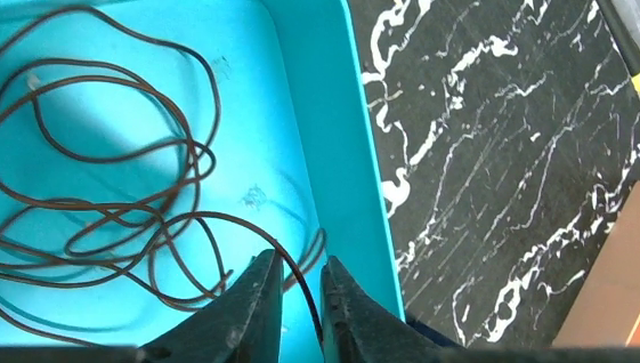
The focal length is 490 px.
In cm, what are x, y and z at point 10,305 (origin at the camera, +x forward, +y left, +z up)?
(16.9, 11.0, -4.4)

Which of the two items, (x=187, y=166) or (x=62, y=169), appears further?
(x=187, y=166)

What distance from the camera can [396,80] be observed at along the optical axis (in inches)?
9.57

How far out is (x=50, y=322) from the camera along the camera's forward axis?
6.97 inches

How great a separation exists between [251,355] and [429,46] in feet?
0.684

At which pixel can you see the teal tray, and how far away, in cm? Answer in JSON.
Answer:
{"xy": [350, 98], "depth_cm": 17.0}

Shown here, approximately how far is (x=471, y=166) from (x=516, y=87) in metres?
0.053

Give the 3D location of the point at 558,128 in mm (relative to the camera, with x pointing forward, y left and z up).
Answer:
(312, -148, 33)

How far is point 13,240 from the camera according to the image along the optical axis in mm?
167

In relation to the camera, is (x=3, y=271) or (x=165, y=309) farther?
(x=165, y=309)

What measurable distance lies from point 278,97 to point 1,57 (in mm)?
100

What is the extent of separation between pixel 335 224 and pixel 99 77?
4.30 inches

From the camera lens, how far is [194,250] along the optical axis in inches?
7.90

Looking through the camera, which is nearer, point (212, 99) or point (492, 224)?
point (212, 99)

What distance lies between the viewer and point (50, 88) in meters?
0.166

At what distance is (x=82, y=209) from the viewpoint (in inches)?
6.94

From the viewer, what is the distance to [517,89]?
288mm

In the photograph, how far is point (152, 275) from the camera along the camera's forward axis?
0.193m

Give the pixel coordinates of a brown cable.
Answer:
[94,212]
